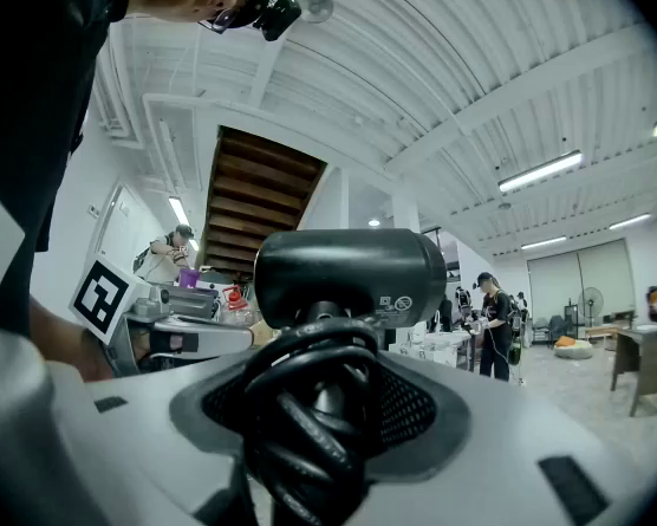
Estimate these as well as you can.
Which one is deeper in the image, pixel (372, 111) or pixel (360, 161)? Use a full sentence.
Comparing pixel (372, 111) and pixel (360, 161), the more distant object is pixel (360, 161).
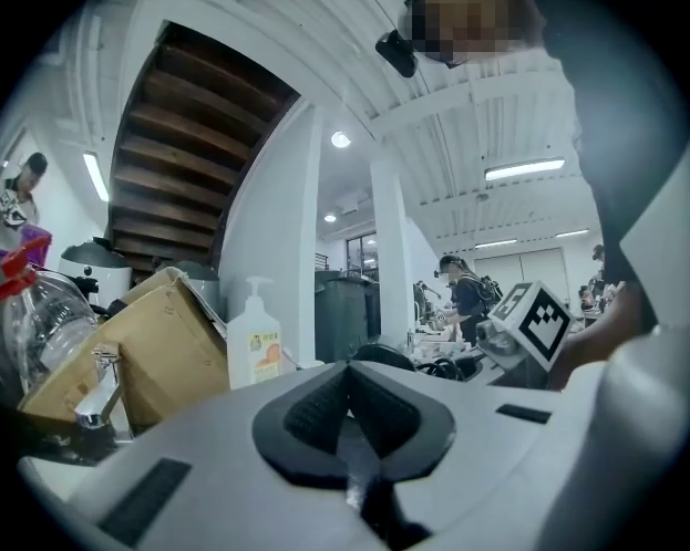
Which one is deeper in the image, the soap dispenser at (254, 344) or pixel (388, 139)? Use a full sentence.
Comparing the soap dispenser at (254, 344) and pixel (388, 139), the more distant object is pixel (388, 139).
